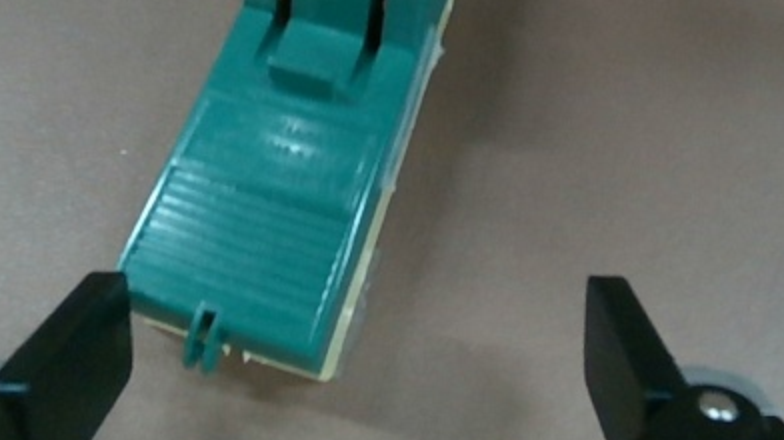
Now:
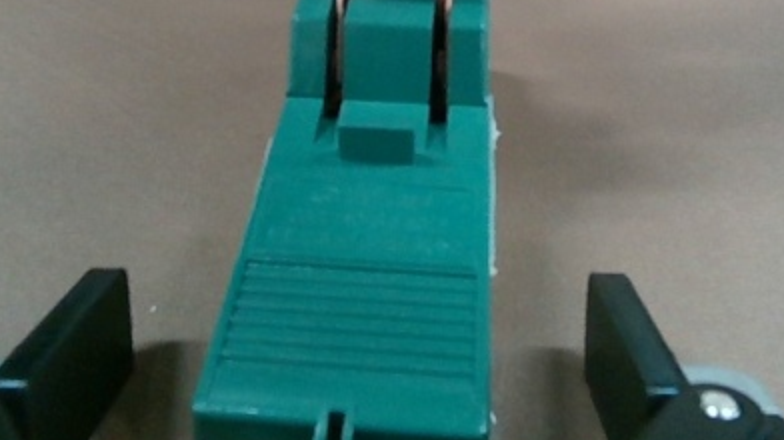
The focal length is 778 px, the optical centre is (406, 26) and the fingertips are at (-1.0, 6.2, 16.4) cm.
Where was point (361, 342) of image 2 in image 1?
[241, 259]
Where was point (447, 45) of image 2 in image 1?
out of view
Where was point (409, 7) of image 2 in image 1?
out of view
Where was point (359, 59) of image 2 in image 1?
out of view
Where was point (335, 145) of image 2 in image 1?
[267, 71]
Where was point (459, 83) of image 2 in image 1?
[394, 23]
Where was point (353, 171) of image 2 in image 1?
[278, 97]
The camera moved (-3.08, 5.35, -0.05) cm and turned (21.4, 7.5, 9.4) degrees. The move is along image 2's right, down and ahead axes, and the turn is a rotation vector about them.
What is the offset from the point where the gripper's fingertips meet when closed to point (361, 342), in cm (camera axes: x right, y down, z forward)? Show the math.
Same point in image 1: (241, 259)
Lens distortion: small
With the camera's turn undone = (241, 259) rotated by (-21.4, -7.5, -9.4) degrees = (159, 697)
Disparity in y = 697 - 342 = 355 px
Pixels from centre = 697 - 26 = 671 px
Depth = (focal length * move down - pixels from centre * move ahead) / disparity = (778 * 5.35 - 671 * (-0.05)) / 355 = (4162.3 - (-33.55)) / 355 = 4195.85 / 355 = 11.8 cm
Right of the camera = (x - centre x) * depth / focal length = (361 - 406) * 11.8 / 778 = -0.7 cm
Down from the camera = (y - centre y) * depth / focal length = (342 - 26) * 11.8 / 778 = 4.8 cm
Offset = (right, down, depth) - fingertips = (-0.7, 4.8, 11.8) - (-1.0, 6.2, 16.4) = (0.3, -1.4, -4.6) cm
If I closed now, would that point be between the fingertips? maybe
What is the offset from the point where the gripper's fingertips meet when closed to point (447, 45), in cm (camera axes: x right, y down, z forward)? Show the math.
Same point in image 1: out of view, so can't triangulate
Estimated depth ≈ 16.0 cm
Right of the camera = (x - centre x) * depth / focal length = (447 - 406) * 16.0 / 778 = 0.8 cm
Down from the camera = (y - centre y) * depth / focal length = (45 - 26) * 16.0 / 778 = 0.4 cm
Offset = (right, down, depth) - fingertips = (0.8, 0.4, 16.0) - (-1.0, 6.2, 16.4) = (1.8, -5.8, -0.4) cm
If I closed now, would that point be between the fingertips? no
